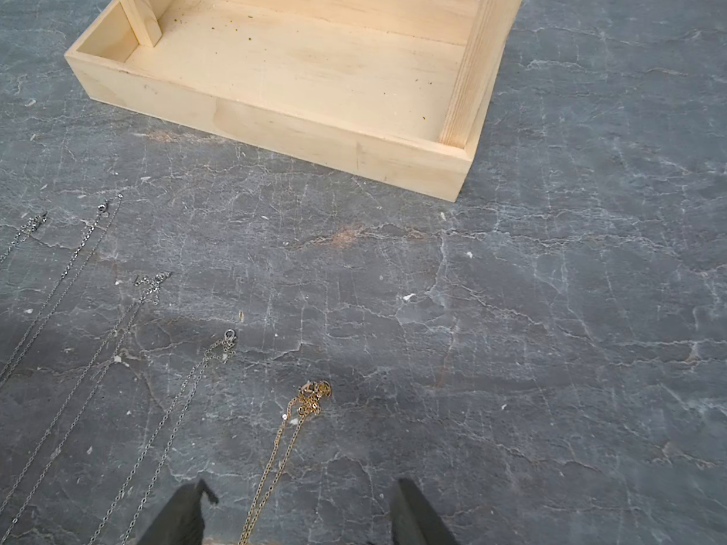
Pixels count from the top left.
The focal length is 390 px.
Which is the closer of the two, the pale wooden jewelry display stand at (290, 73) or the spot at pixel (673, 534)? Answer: The spot at pixel (673, 534)
